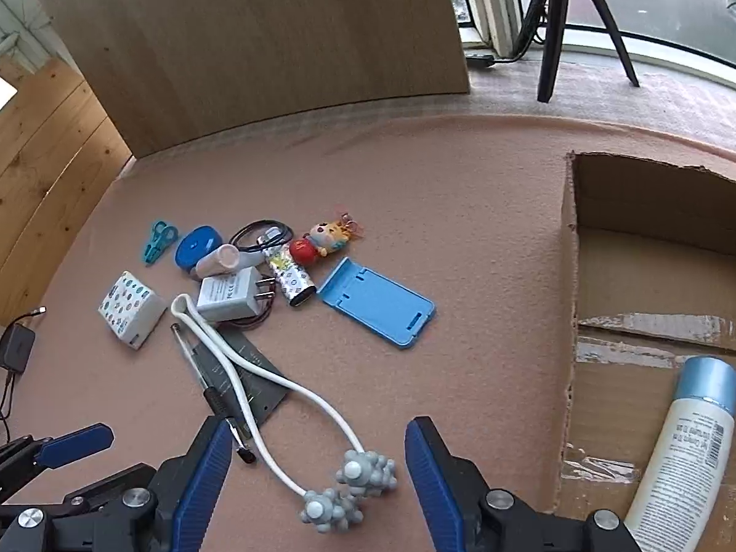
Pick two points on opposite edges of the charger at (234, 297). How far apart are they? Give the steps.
True size ≈ 3.6 cm
Opposite edges: (229, 274), (240, 318)
Apparent size = √((240 − 229)² + (318 − 274)²) = 45 px
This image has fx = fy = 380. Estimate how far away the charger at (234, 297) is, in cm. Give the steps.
Distance = focal length × true size / apparent size = 380 × 3.6 / 45 = 30.4 cm
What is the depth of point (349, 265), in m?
0.277
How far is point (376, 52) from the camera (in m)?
0.325
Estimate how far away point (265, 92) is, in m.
0.412
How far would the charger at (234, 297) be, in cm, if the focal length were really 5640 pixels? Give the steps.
Distance = focal length × true size / apparent size = 5640 × 3.6 / 45 = 451.2 cm
